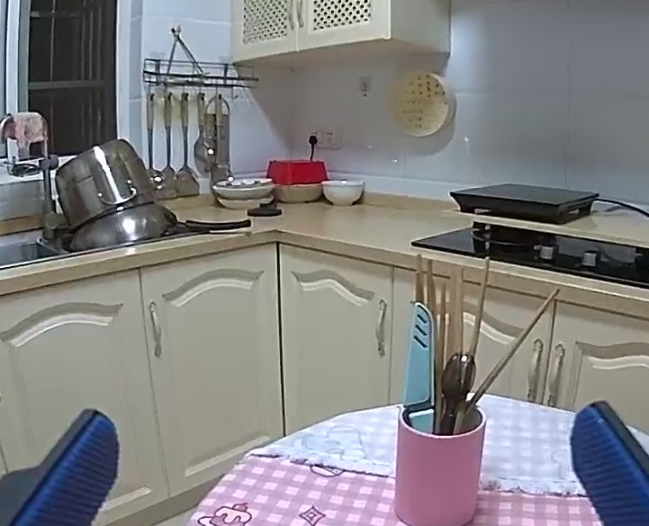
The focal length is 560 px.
**Question:** what is distance of point (411, 174) to the camera
Report lengths in cm. Just the number.
**Answer:** 190.4

**Question:** what is distance of point (527, 407) to the camera
Report lengths in cm. Just the number.
**Answer:** 69.4

**Question:** what is distance of point (329, 333) to the camera
Report lengths in cm. Just the number.
**Answer:** 147.9

**Question:** what is distance of point (87, 480) to the camera
Report lengths in cm. Just the number.
**Answer:** 9.9

